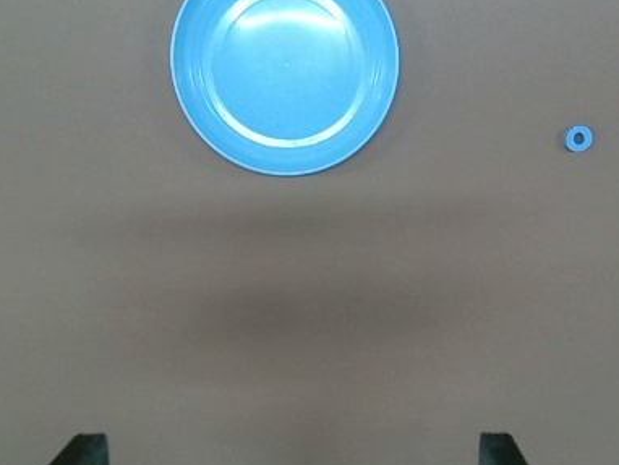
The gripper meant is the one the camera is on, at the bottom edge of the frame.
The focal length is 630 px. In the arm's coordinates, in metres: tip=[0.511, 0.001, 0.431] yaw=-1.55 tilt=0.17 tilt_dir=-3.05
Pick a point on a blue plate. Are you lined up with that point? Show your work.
Blue plate: pixel (286, 47)
Going straight down, the gripper lands at: (317, 161)
Offset right in the picture ≈ -0.025 m
Offset up in the picture ≈ 0.101 m
Picture right, in the arm's axes = (cos(yaw), sin(yaw)) = (cos(-1.55), sin(-1.55)) = (0.021, -1.000)
Picture up, in the arm's axes = (-sin(yaw), cos(yaw)) = (1.000, 0.021)
Move = offset right · picture right + offset up · picture up = -0.025 · (0.021, -1.000) + 0.101 · (1.000, 0.021) = (0.100, 0.027) m
Target = tip + move = (0.511, 0.001) + (0.100, 0.027) = (0.611, 0.028) m
Length of the move = √(0.100² + 0.027²) = 0.104 m
Lined up (within 0.02 m)? 0.104 ≥ 0.02, so no
